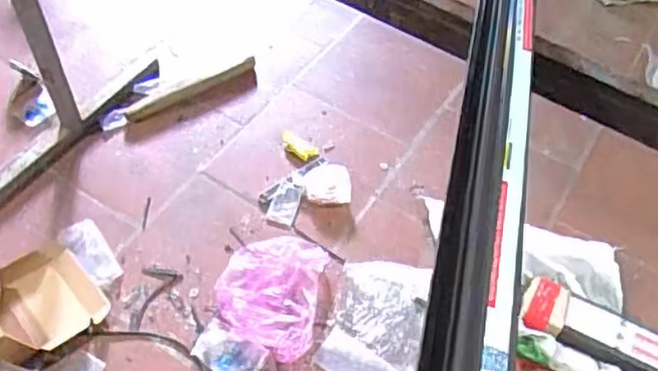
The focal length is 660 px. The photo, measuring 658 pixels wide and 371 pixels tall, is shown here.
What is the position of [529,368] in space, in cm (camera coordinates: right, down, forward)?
(42.4, 38.8, 138.8)

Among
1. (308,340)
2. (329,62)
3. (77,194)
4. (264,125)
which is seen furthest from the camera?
(329,62)

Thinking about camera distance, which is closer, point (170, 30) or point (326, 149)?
point (326, 149)

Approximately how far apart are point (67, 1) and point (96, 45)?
25.3 cm

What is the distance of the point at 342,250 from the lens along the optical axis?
1599 millimetres

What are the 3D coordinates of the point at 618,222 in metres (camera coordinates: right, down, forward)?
(0.758, 0.098, 1.719)

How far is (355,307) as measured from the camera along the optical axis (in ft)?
4.849

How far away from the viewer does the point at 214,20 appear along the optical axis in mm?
2087

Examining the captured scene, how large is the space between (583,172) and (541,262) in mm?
442

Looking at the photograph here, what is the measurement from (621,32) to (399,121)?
887 mm

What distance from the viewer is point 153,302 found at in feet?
4.758

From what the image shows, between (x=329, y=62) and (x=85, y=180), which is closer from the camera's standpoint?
(x=85, y=180)

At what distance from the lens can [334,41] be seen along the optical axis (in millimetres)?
2048

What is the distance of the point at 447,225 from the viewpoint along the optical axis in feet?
1.764

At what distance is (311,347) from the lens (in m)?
1.395

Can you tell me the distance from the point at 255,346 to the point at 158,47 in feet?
3.330

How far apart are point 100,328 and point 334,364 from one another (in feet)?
1.655

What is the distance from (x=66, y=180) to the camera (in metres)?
1.609

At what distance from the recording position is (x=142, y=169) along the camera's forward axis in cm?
166.0

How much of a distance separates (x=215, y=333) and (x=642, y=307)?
3.373ft

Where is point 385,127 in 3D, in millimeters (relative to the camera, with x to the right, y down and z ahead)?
(158, -163, 1846)

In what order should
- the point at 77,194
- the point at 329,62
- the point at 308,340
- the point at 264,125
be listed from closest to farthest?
the point at 308,340 → the point at 77,194 → the point at 264,125 → the point at 329,62

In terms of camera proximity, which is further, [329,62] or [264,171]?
[329,62]
